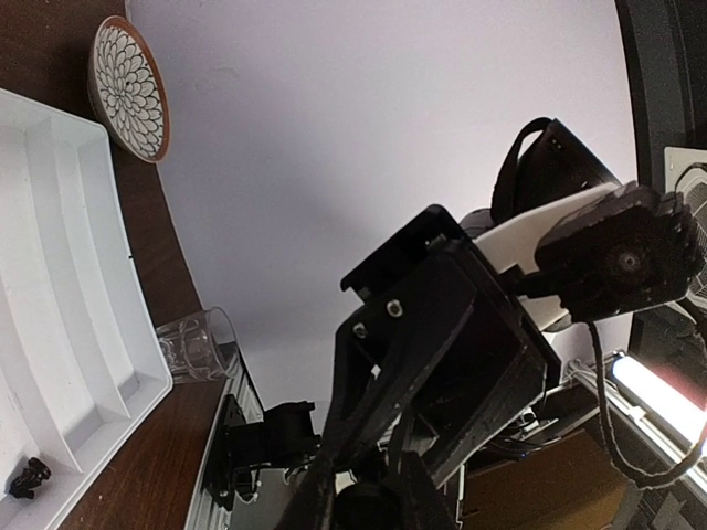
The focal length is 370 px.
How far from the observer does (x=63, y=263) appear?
0.751ft

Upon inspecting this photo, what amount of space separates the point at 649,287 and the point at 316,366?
63.9cm

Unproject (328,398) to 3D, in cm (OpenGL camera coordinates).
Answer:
(-6.9, -24.0, -70.5)

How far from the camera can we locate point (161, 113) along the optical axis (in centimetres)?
46.2

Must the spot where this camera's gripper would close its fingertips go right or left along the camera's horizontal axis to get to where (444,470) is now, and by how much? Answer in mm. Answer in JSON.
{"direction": "right", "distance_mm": 24}

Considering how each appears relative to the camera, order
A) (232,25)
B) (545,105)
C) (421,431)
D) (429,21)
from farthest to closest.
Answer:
1. (545,105)
2. (429,21)
3. (232,25)
4. (421,431)

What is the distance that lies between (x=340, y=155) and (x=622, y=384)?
0.73 metres

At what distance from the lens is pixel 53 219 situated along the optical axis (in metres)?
0.22

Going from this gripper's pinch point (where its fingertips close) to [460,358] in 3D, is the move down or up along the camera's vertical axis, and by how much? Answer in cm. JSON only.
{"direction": "up", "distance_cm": 1.8}

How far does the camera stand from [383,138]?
22.96 inches

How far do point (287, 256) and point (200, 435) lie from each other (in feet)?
1.05

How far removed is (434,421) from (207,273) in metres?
0.55

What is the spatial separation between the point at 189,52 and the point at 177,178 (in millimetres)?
216

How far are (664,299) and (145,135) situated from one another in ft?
1.83

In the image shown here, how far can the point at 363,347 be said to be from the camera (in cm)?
15.4

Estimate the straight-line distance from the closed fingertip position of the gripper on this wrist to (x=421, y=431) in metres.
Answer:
0.06

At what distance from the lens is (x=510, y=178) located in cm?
19.3

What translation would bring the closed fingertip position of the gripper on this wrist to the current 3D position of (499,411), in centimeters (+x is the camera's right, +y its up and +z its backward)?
(4.7, 0.5, -2.7)

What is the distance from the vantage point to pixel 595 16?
550 mm

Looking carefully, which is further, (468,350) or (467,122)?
(467,122)

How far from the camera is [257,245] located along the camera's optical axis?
605 mm

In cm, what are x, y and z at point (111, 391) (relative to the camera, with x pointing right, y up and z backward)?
(-20.5, -9.3, -24.5)

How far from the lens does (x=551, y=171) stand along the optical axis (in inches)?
6.86

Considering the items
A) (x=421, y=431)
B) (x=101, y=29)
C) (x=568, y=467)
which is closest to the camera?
(x=421, y=431)

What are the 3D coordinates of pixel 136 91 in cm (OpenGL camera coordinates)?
(-32.2, 26.2, -41.5)

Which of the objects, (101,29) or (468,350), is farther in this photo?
(101,29)

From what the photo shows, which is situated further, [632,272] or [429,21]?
[429,21]
